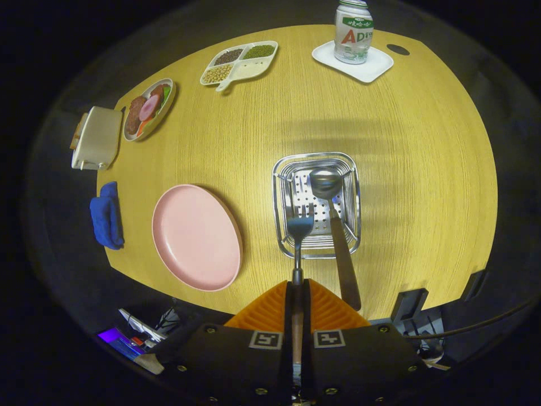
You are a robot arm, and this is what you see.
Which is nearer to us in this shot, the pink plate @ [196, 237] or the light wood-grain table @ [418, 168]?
The light wood-grain table is the nearer one.
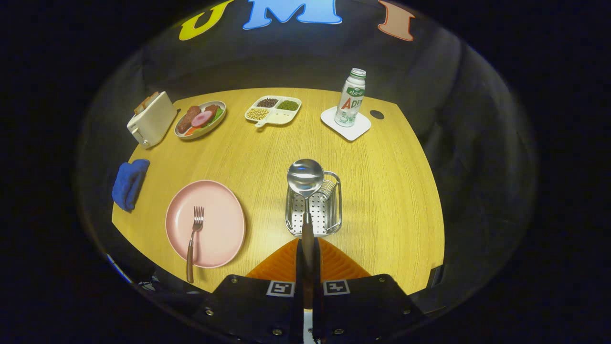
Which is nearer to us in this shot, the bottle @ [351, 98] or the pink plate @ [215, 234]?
The pink plate is the nearer one.
